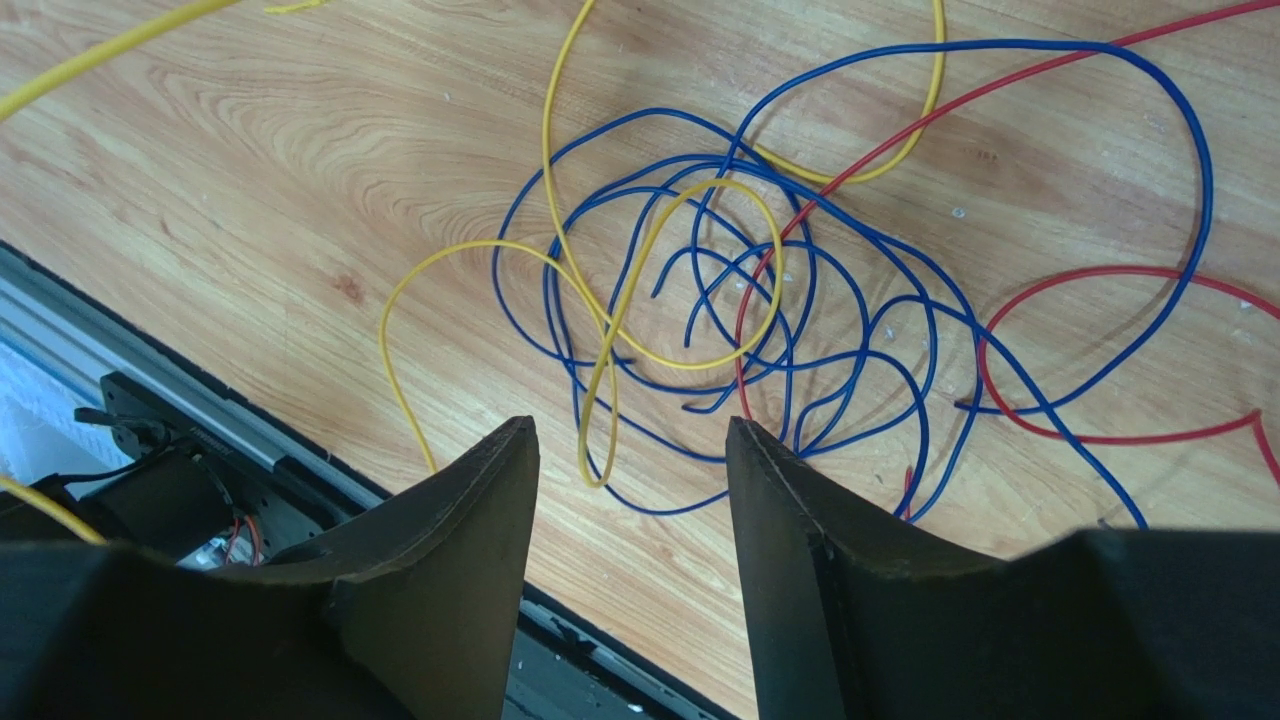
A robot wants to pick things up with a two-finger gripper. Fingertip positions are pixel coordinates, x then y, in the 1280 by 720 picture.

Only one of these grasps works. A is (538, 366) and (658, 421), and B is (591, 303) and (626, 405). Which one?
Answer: A

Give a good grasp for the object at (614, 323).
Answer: [[572, 358], [635, 384]]

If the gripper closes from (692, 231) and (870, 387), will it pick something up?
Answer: Yes

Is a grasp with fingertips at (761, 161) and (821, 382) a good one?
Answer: Yes

